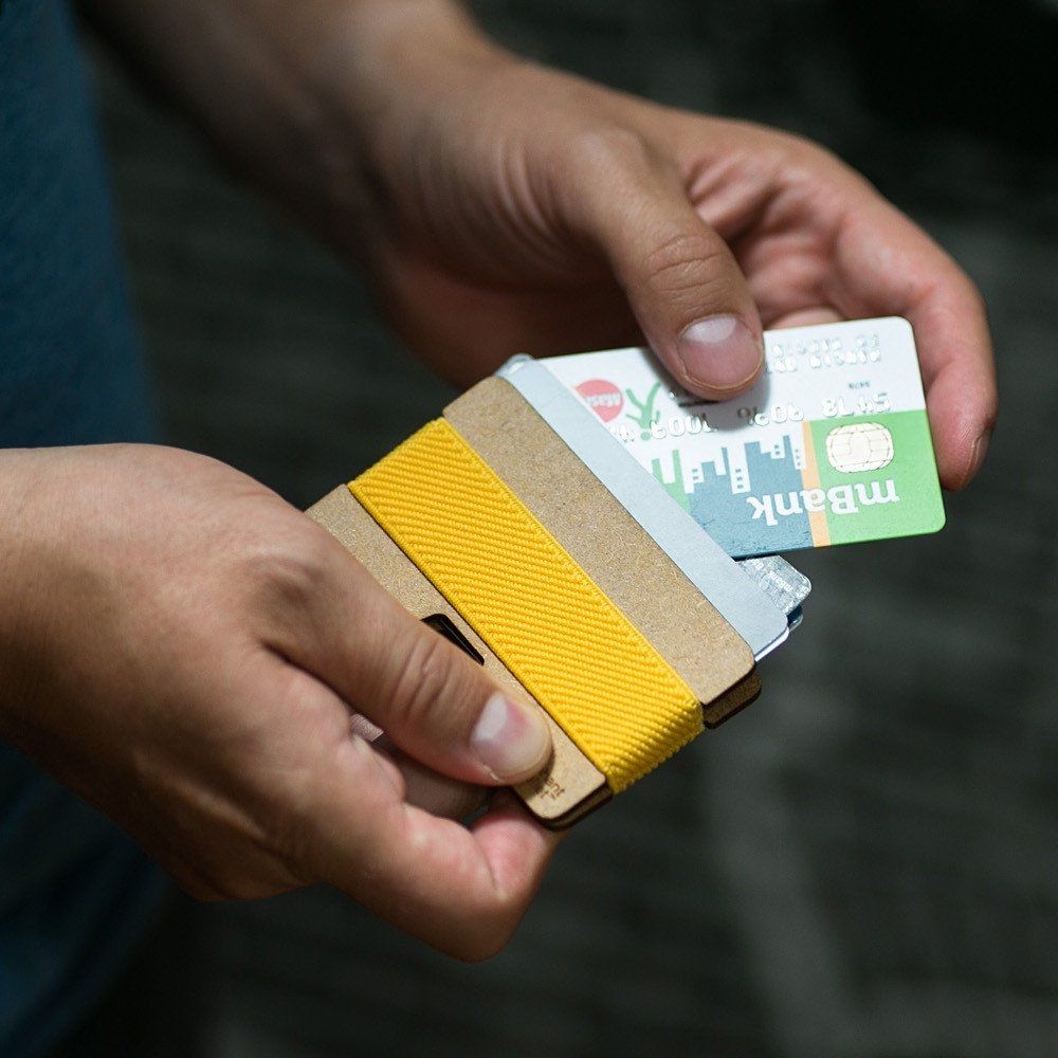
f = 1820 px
What's the overall length of the minimalist wood wallet? A rough figure will do. Approximately 0.09 metres
How big is the yellow elastic band along its longest side? A rough figure will do. Approximately 0.09 metres
What's the camera's distance to the credit card at (784, 437)? A rough figure will do. Approximately 0.41 metres
I need the length of the credit card at (784, 437). A rough figure will do. Approximately 0.09 metres
Check whether the yellow elastic band measures more than 0.01 metres from side to side. Reply YES or NO. YES
How far apart are the credit card at (784, 437) and the yellow elastic band at (530, 603) in real space, point to point? A rough figure will do. Approximately 0.08 metres
